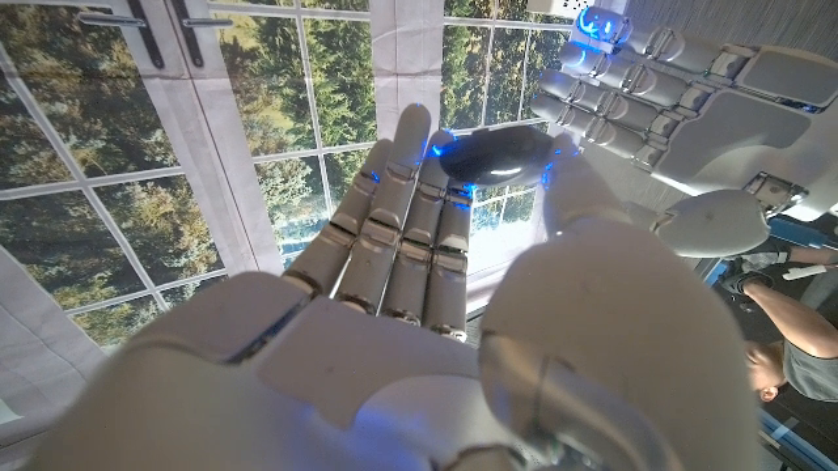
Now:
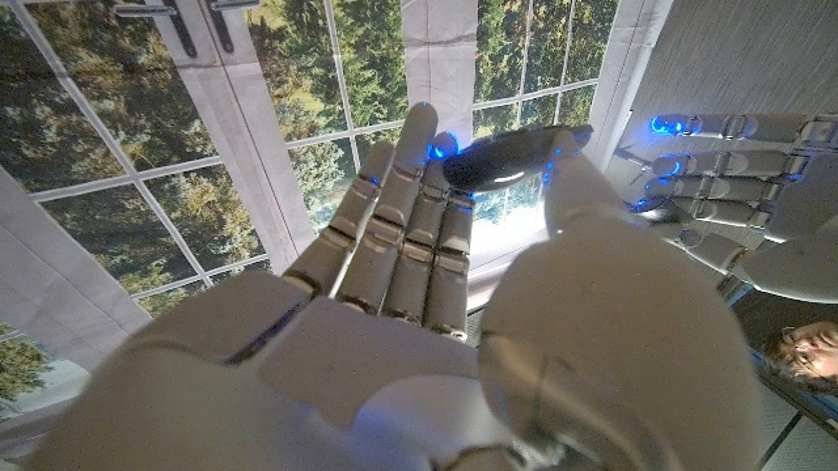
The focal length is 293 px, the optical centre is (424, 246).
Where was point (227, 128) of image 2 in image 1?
[191, 139]
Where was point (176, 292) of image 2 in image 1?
[119, 308]
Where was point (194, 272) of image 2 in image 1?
[143, 287]
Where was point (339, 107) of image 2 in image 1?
[309, 127]
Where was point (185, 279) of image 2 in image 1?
[132, 293]
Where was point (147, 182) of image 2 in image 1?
[97, 189]
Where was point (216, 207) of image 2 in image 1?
[173, 218]
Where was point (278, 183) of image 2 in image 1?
[242, 197]
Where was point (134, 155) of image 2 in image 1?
[85, 160]
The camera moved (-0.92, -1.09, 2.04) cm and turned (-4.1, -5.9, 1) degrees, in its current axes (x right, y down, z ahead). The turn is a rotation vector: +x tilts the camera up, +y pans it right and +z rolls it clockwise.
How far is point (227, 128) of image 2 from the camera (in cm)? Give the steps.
Same point in image 1: (191, 139)
Lens distortion: small, but non-square pixels can throw off triangulation
Depth ≈ 46.1 cm
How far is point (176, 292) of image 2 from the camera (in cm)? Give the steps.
Same point in image 1: (119, 308)
Lens distortion: small
With the camera's turn undone = (119, 308) rotated by (4.1, 5.9, -1) degrees = (180, 286)
Disparity in y = 286 − 292 = -6 px, too small to triangulate
Depth ≈ 57.1 cm
